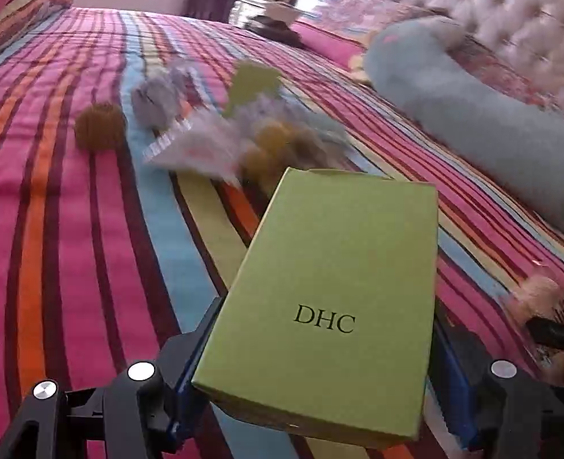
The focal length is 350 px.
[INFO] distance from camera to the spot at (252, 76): 15.3in
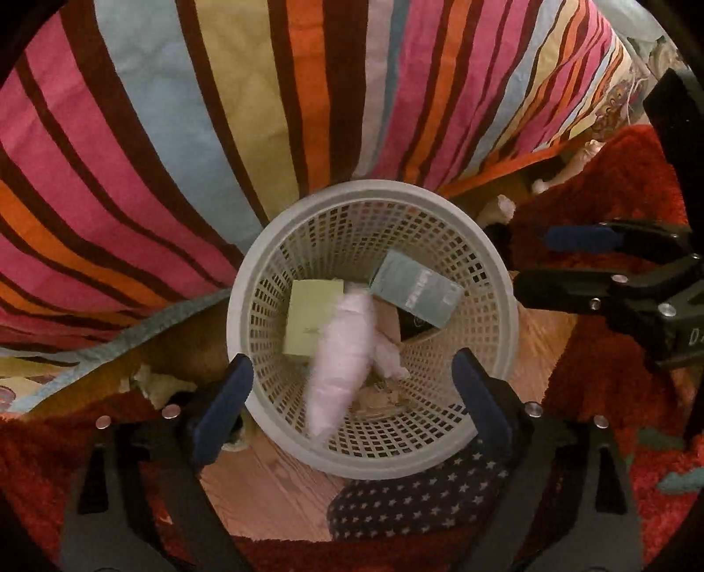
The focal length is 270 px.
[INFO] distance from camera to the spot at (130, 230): 4.6in
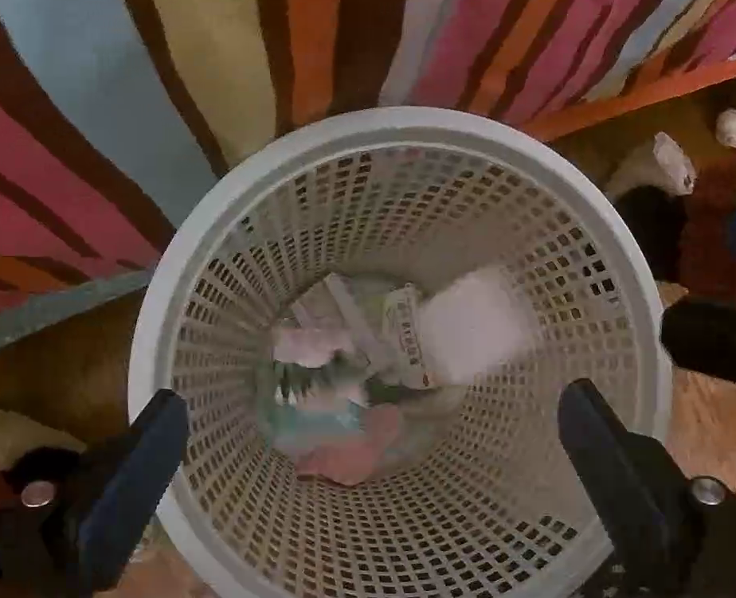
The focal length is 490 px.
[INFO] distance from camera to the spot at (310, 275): 14.2in
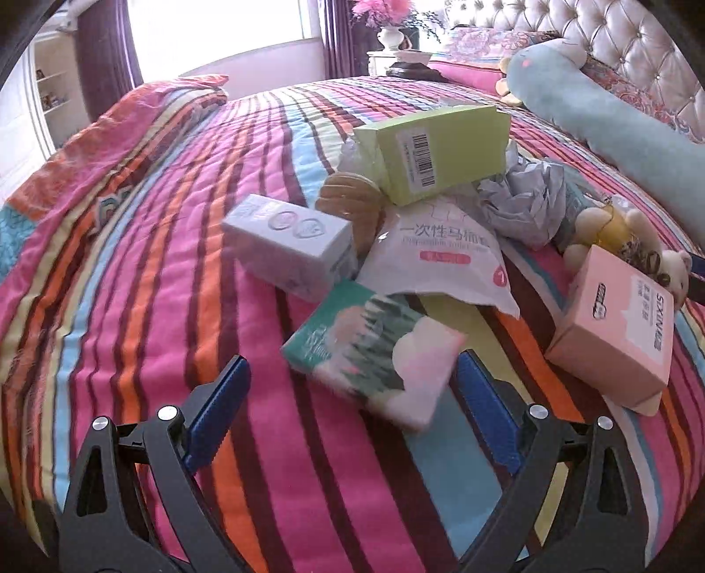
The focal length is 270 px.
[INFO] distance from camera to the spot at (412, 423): 3.7in
